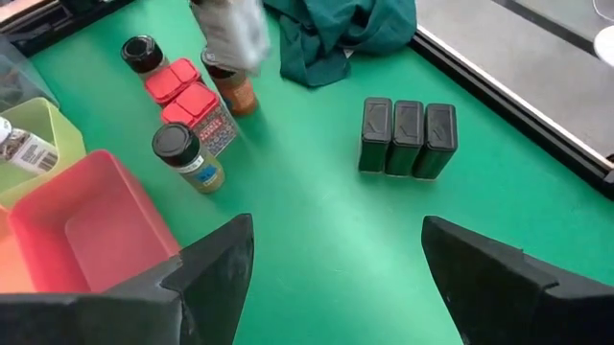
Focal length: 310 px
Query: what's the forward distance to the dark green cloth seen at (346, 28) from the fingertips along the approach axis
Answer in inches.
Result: 15.5
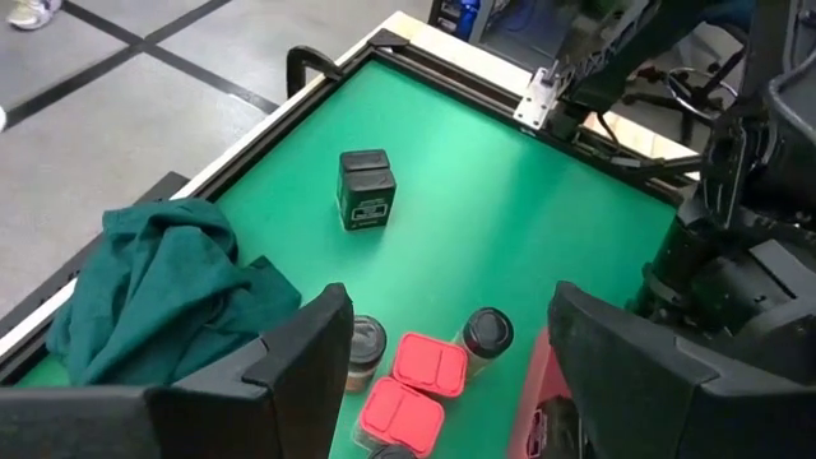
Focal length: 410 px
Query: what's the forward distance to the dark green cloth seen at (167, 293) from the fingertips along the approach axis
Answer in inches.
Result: 9.2
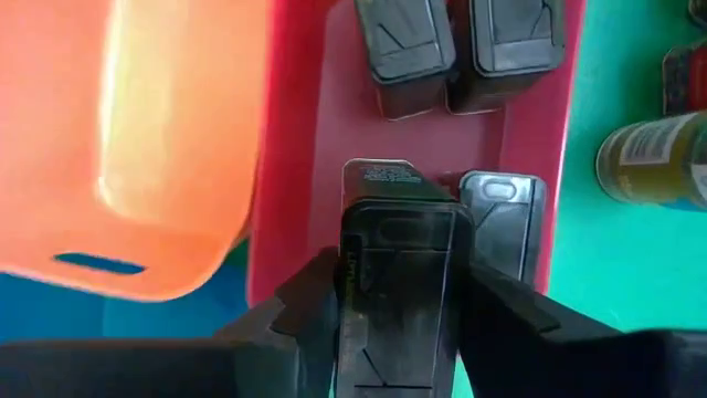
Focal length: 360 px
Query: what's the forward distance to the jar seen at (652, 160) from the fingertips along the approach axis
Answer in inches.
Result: 2.3
